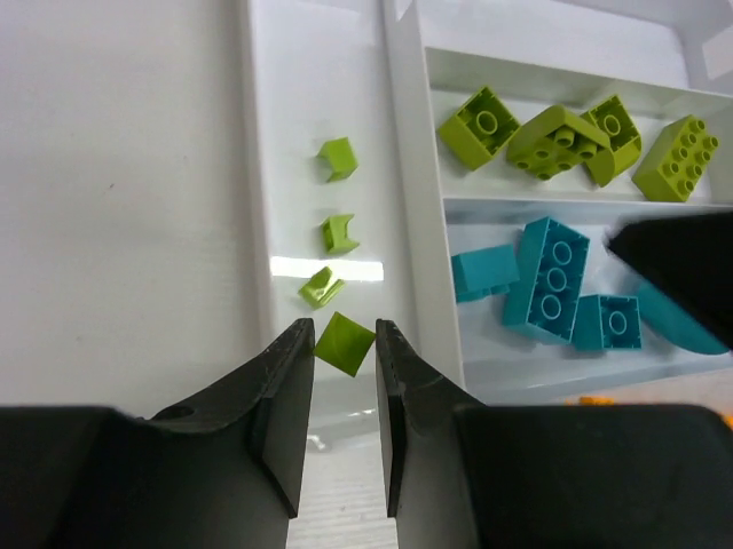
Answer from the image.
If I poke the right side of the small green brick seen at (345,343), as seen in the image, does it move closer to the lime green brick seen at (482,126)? No.
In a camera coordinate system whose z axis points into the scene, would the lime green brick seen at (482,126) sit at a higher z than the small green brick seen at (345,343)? Yes.
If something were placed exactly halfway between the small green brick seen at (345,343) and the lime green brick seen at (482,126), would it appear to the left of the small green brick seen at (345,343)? No.
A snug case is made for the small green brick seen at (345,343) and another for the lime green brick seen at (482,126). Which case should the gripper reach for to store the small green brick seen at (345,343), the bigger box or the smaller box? The smaller box.
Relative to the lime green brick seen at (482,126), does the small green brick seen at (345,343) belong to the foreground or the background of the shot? The foreground.
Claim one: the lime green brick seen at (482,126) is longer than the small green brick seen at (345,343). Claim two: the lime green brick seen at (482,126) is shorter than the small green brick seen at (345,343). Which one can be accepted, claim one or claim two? Claim one.
